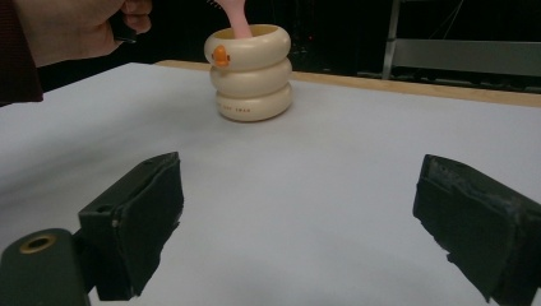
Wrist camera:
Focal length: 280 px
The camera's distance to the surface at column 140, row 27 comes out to 26.6 cm.
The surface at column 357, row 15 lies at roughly 154.0 cm from the camera.
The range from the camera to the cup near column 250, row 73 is 31.0 cm.
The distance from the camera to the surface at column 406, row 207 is 20.9 cm.
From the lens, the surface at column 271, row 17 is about 167.8 cm away.
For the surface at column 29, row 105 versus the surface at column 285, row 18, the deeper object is the surface at column 285, row 18.
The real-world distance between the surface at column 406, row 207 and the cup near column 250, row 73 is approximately 20.7 cm.
